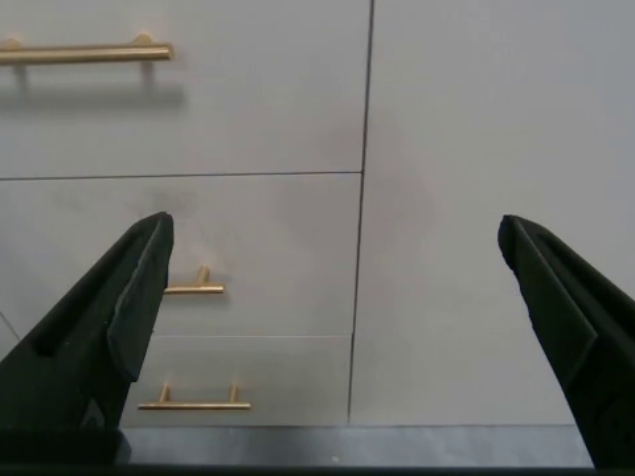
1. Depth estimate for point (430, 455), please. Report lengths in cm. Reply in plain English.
Looking through the camera, point (430, 455) is about 72.9 centimeters away.
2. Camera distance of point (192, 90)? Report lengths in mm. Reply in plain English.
In camera coordinates, point (192, 90) has a depth of 331 millimeters.
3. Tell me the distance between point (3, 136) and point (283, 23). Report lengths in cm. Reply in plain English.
The direct distance between point (3, 136) and point (283, 23) works out to 24.6 centimeters.
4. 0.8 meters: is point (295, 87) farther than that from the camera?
no
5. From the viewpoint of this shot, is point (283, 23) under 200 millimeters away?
no
